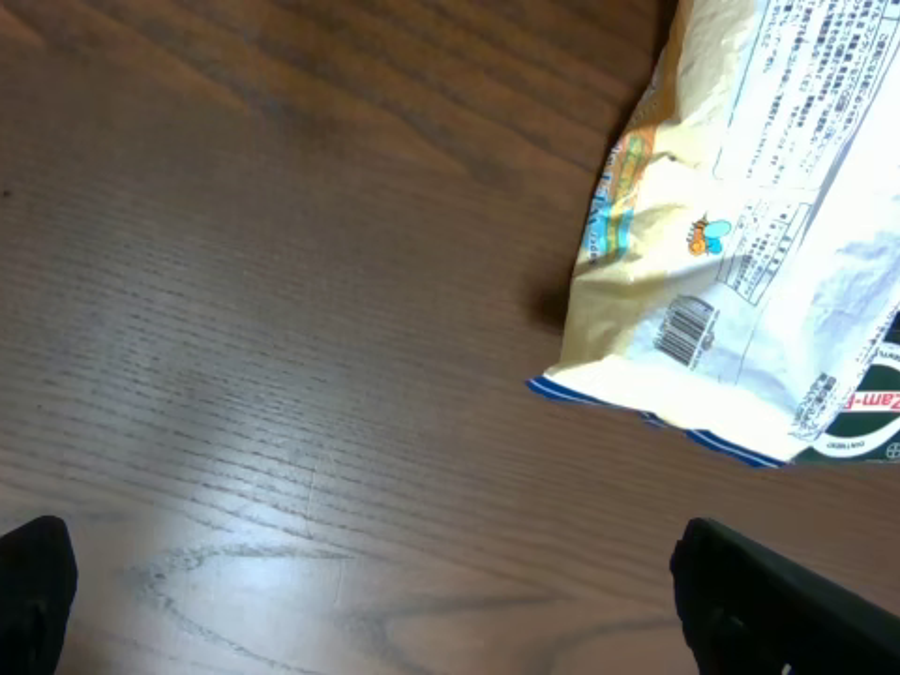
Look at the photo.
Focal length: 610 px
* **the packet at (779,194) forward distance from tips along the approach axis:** 0.14 metres
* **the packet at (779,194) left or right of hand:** right
